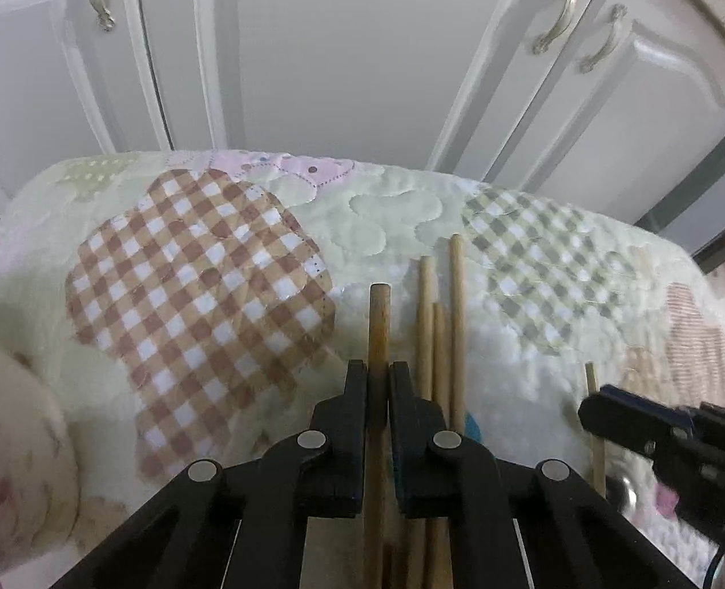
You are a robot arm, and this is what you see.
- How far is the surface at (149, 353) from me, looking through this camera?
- approx. 12.4cm
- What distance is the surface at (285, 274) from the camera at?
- approx. 14.7cm
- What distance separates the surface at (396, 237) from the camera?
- approx. 16.3cm
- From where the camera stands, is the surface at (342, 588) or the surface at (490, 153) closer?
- the surface at (342, 588)
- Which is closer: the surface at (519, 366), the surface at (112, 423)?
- the surface at (112, 423)
